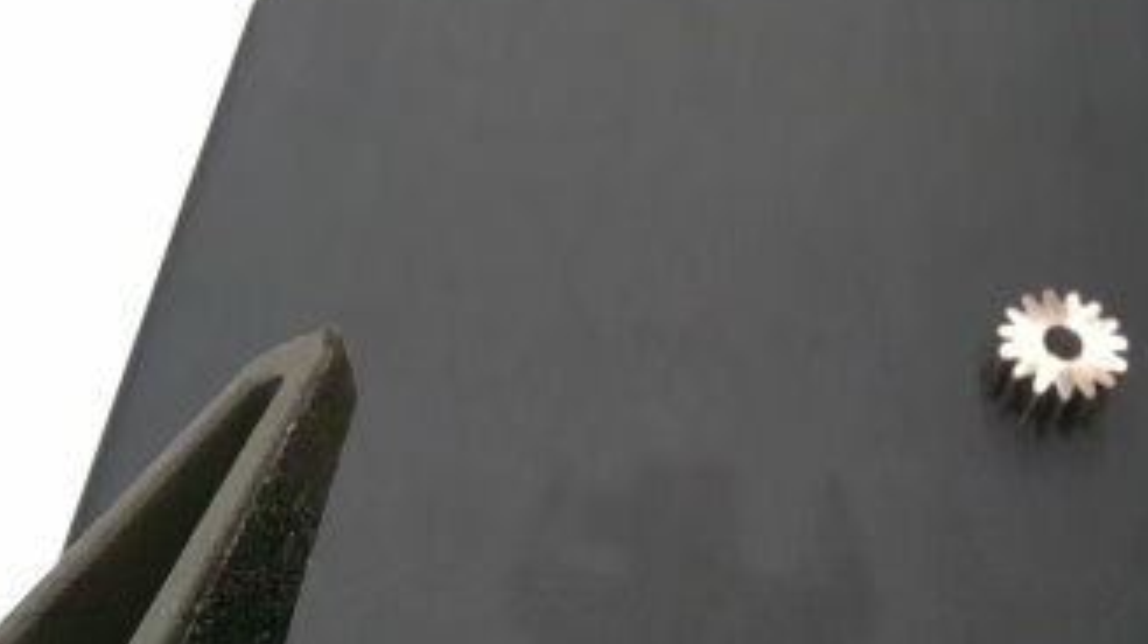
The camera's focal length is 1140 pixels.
Side to side, the width of the smaller gear at column 1065, row 344 is about 47 mm.
Looking through the camera, the smaller gear at column 1065, row 344 is about 448 mm away.
